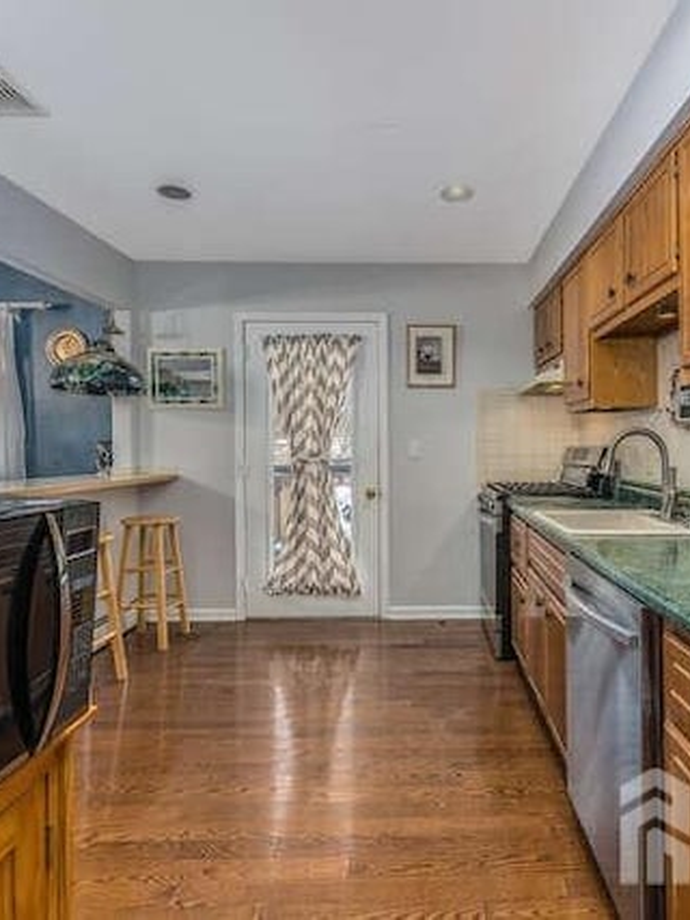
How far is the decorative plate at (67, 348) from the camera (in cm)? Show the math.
Opposite edges: (45, 352), (87, 336)
Real span ≈ 31.3 cm
Apparent span = √((87 - 45)² + (352 - 336)²) = 45 px
Focal length ≈ 670 px
Depth = focal length · real span / apparent span = 670 · 31.3 / 45 = 466.0 cm
